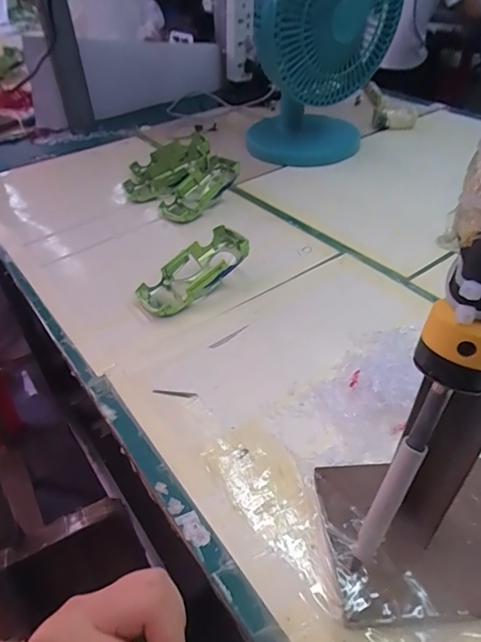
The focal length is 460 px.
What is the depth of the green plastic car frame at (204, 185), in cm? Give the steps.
Opposite edges: (170, 220), (230, 160)
Physical size ≈ 12.5 cm
Size in the image = √((230 − 170)² + (220 − 160)²) = 85 px
Depth = focal length × physical size ÷ size in the image = 460 × 12.5 ÷ 85 = 67.6 cm
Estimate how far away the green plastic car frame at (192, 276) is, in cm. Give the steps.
Opposite edges: (147, 311), (241, 234)
Physical size ≈ 13.5 cm
Size in the image = √((241 − 147)² + (311 − 234)²) = 122 px
Depth = focal length × physical size ÷ size in the image = 460 × 13.5 ÷ 122 = 50.9 cm
